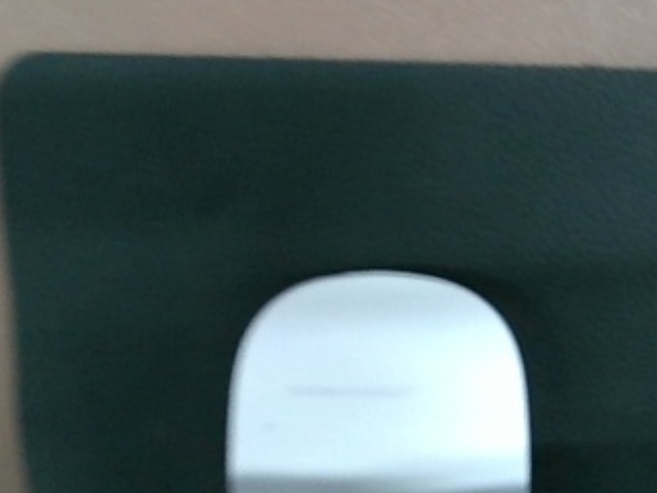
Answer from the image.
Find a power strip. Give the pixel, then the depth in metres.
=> not visible
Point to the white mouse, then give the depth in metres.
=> <376, 418>, 0.151 m
